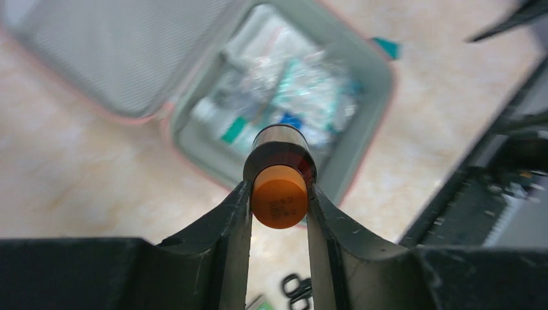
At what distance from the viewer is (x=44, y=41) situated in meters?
0.285

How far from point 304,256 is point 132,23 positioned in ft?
1.216

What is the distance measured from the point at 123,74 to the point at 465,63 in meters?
0.592

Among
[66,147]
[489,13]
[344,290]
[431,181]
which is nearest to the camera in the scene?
[344,290]

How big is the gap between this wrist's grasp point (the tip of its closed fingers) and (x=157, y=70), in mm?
216

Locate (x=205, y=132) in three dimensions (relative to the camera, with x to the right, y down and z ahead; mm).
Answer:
(-96, -29, 366)

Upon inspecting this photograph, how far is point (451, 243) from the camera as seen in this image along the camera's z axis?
505mm

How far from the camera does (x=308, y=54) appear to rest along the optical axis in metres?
0.386

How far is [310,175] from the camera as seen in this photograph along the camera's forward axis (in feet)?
0.529

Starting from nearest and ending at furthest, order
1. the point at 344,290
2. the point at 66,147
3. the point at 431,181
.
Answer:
the point at 344,290 < the point at 66,147 < the point at 431,181

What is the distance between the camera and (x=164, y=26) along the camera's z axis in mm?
297

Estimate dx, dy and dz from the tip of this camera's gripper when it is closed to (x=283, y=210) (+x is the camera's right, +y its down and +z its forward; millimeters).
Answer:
(2, 8, -13)

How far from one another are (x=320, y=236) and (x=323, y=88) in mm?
308

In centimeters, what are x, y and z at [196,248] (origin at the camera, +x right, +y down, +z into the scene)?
(-1.9, 2.2, 6.5)

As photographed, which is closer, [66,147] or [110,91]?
[110,91]

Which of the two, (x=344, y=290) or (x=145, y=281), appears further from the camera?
(x=344, y=290)

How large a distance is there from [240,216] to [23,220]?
342mm

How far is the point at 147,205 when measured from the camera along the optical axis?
347 millimetres

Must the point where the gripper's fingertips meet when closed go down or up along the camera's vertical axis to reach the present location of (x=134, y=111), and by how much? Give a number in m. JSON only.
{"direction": "up", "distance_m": 0.064}

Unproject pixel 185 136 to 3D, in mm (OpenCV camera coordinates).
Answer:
(-119, -24, 358)

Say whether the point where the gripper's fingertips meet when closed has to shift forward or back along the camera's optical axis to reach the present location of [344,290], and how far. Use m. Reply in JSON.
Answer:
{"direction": "back", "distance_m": 0.083}

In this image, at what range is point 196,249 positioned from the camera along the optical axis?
63mm

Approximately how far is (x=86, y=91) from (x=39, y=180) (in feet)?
0.407

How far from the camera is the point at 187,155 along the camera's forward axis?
0.358 metres

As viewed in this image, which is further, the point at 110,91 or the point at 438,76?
the point at 438,76

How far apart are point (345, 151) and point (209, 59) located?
0.213m

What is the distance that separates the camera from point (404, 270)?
0.041 meters
